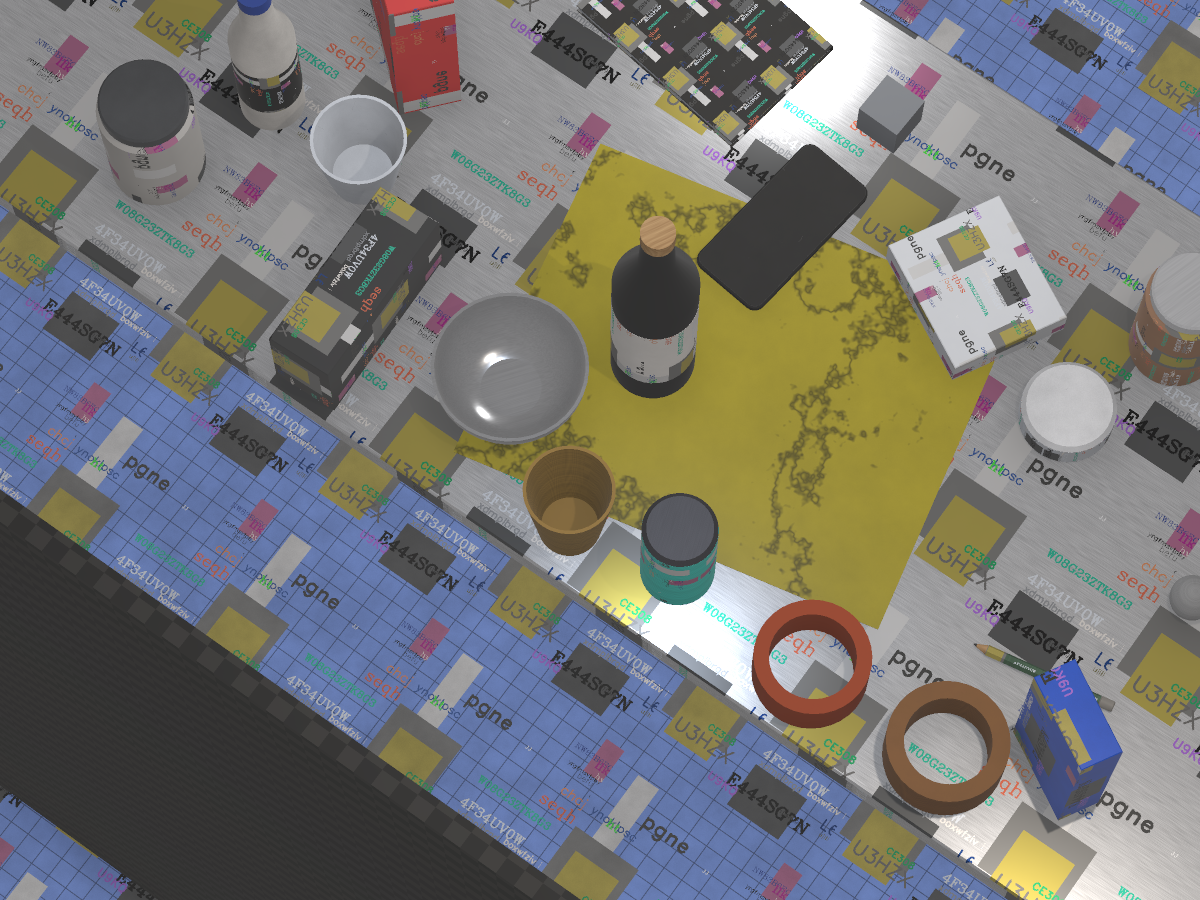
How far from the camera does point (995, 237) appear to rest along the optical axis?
142.73 inches

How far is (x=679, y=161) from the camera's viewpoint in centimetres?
368.3

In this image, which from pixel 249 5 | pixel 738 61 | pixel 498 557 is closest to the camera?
pixel 249 5

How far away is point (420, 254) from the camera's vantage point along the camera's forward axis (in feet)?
11.71

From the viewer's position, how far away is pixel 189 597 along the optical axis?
4.40 metres

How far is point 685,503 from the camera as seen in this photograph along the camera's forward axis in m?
3.45

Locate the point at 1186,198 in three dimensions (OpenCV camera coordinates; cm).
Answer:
(66.2, -28.4, 455.8)

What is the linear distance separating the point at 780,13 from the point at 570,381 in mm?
412

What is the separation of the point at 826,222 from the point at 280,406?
1005mm

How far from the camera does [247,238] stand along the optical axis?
365.8 cm

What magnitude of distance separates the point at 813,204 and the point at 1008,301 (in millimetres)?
201

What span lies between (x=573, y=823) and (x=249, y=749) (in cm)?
120.6

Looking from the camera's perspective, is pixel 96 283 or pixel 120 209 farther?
pixel 96 283

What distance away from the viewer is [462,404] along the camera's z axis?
359.1 cm

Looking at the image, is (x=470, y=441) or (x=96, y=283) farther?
(x=96, y=283)

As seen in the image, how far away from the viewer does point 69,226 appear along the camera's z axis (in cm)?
366.1

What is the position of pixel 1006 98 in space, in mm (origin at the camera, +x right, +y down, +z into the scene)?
(373, -322, 3705)

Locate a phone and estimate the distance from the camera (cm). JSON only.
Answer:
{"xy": [782, 227], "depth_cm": 365.3}
